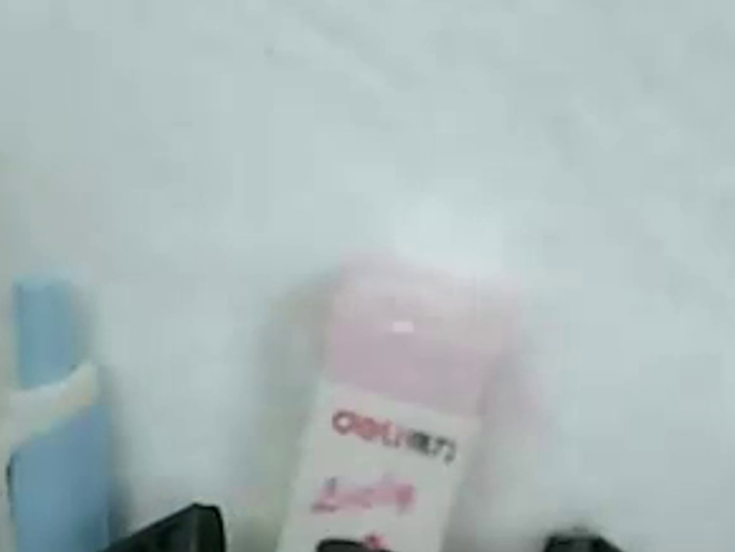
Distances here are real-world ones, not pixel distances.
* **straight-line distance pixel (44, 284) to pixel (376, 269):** 0.041m
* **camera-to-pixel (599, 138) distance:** 0.128m
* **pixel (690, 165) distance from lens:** 0.127m
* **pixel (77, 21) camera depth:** 0.135m
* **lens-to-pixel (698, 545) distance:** 0.131m
